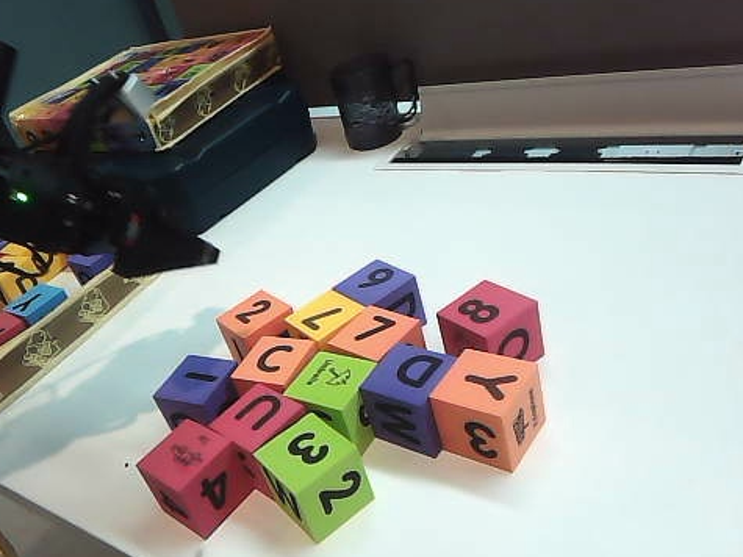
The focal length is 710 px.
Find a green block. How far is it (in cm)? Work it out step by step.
Position in the image: (312, 465)
Opposite edges: (283, 431), (349, 517)
Size in pixels = sqrt((349 - 283)**2 + (517 - 431)**2) = 108 px
Actual size ~ 6.9 cm
Depth = focal length * actual size / size in pixels = 710 * 6.9 / 108 = 45.4 cm
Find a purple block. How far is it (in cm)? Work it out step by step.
Position in the image: (398, 387)
Opposite edges: (395, 443), (413, 346)
Size in pixels = sqrt((413 - 395)**2 + (443 - 346)**2) = 99 px
Actual size ~ 6.8 cm
Depth = focal length * actual size / size in pixels = 710 * 6.8 / 99 = 48.8 cm
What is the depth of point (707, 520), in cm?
38.8
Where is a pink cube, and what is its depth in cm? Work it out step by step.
Position in the image: (193, 473)
Opposite edges: (163, 441), (232, 510)
Size in pixels = sqrt((232 - 163)**2 + (510 - 441)**2) = 98 px
Actual size ~ 6.7 cm
Depth = focal length * actual size / size in pixels = 710 * 6.7 / 98 = 48.5 cm
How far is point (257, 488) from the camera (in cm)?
50.1
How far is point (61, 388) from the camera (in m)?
0.69
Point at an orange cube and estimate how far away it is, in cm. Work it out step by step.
Position in the image: (488, 399)
Opposite edges: (433, 389), (542, 423)
Size in pixels = sqrt((542 - 433)**2 + (423 - 389)**2) = 114 px
Actual size ~ 7.5 cm
Depth = focal length * actual size / size in pixels = 710 * 7.5 / 114 = 46.7 cm
